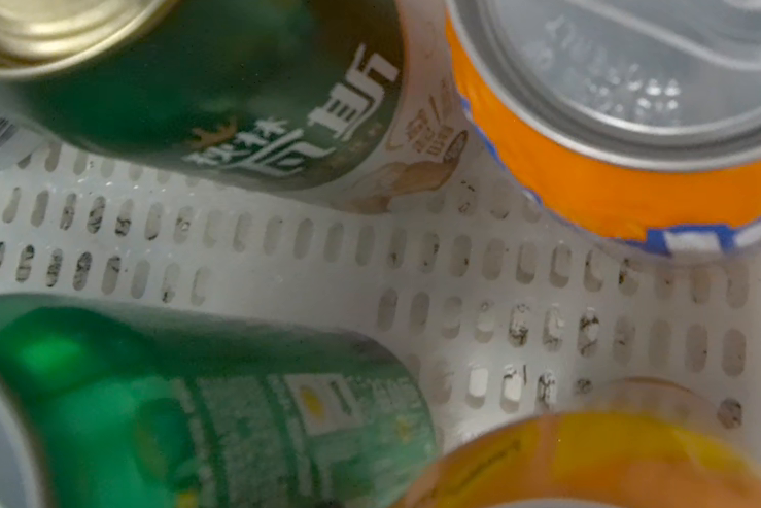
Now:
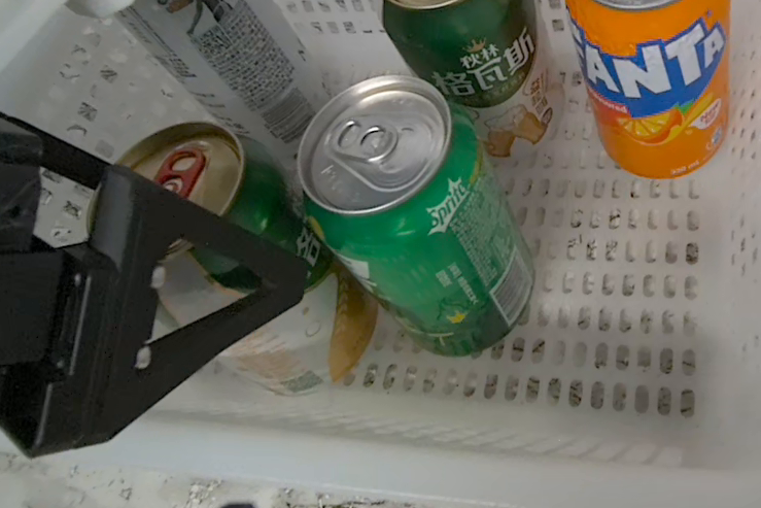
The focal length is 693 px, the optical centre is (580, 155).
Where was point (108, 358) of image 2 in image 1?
moved
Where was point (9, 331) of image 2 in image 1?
moved
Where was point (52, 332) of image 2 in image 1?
out of view
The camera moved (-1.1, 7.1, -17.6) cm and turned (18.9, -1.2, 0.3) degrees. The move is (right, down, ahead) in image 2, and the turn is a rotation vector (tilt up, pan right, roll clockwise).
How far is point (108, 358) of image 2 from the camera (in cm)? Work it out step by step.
Match in image 1: it moved, so can't triangulate
Estimated depth: about 17.5 cm
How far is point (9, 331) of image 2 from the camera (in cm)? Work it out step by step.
Match in image 1: it moved, so can't triangulate
Estimated depth: about 16.4 cm
